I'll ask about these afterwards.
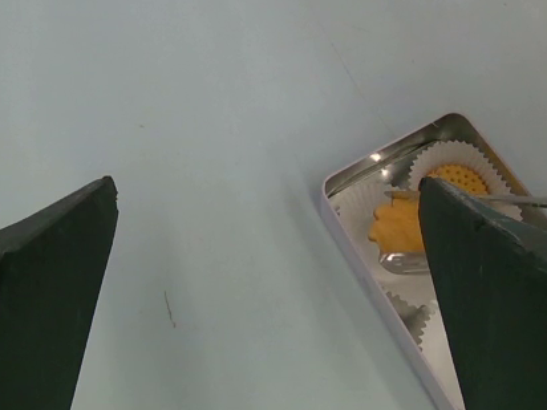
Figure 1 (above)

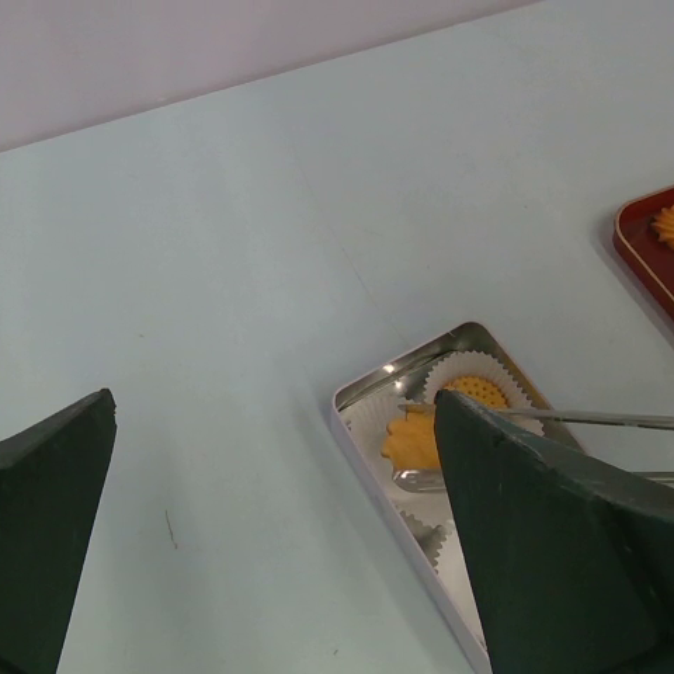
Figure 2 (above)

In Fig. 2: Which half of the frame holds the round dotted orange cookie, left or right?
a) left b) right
b
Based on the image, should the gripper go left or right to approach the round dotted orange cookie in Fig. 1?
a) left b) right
b
